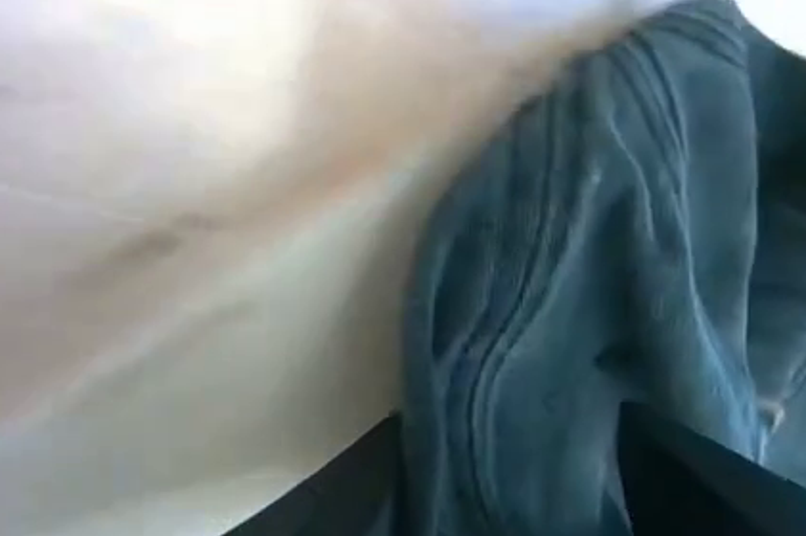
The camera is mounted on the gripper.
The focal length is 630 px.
Question: State the lateral offset of the grey cloth near (596, 372) with respect to the gripper tips. I need it in centimeters.
Answer: right: 1.2 centimetres

Question: fingertips to the grey cloth near (596, 372), forward component along the tool axis only (centimeters)?
Answer: 1.2 centimetres

